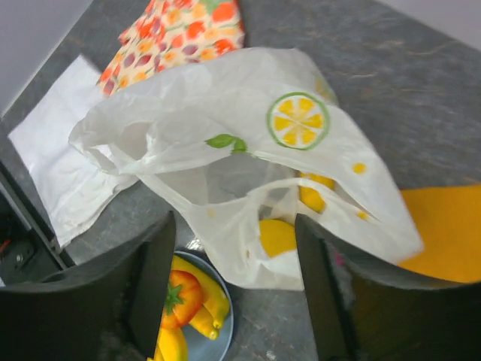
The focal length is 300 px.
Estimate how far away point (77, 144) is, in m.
0.270
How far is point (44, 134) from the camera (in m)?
0.616
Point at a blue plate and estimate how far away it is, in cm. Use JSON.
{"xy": [204, 349], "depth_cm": 45.6}
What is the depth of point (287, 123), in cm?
31.6
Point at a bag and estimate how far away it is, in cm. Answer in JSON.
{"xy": [218, 134], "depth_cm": 31.0}
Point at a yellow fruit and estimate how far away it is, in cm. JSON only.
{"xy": [216, 301], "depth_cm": 41.9}
